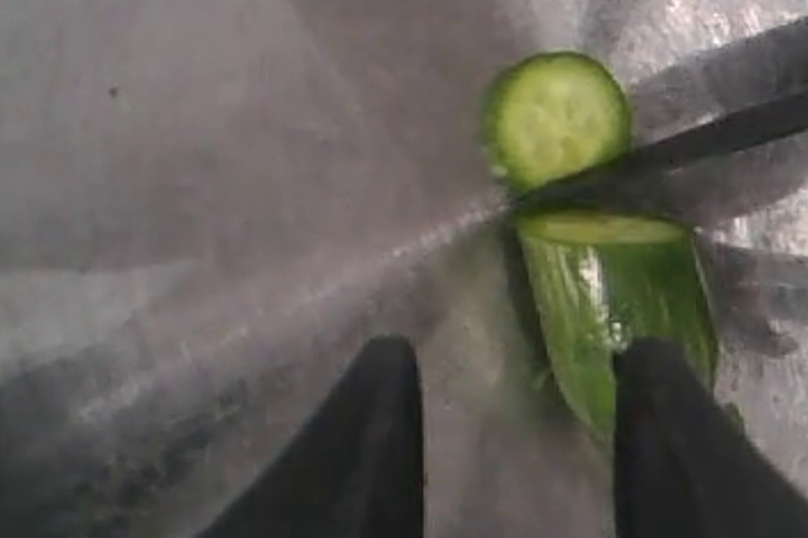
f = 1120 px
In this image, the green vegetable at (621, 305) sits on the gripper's right.
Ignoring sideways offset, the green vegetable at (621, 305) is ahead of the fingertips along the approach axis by 4 centimetres.
